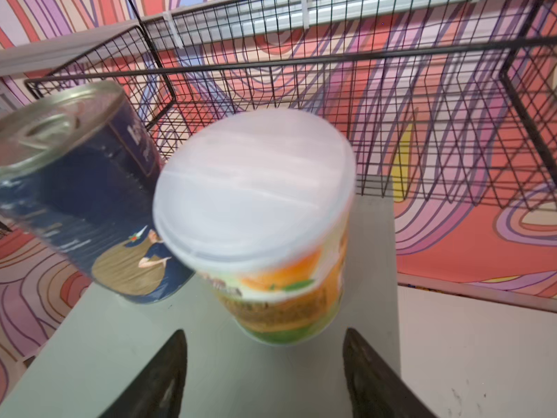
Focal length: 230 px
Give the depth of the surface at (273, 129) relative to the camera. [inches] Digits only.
3.8
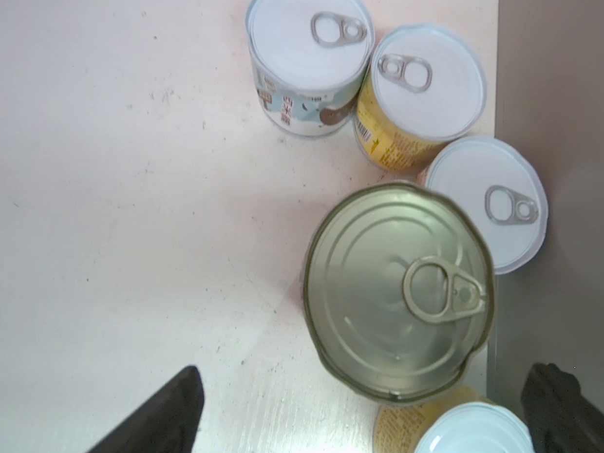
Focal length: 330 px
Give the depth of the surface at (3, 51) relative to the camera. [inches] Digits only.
9.7
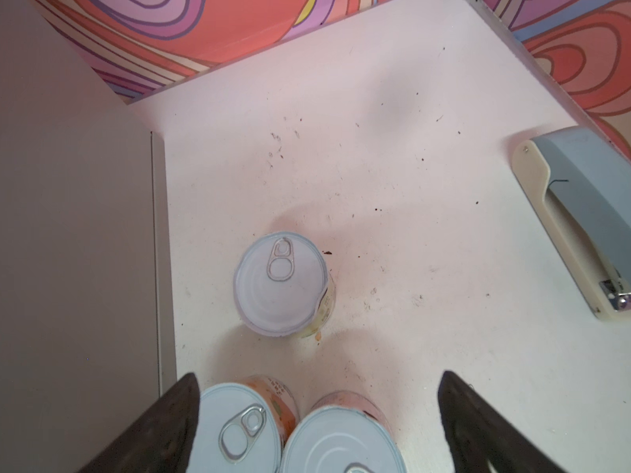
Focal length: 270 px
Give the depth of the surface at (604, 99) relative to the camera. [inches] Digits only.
12.1
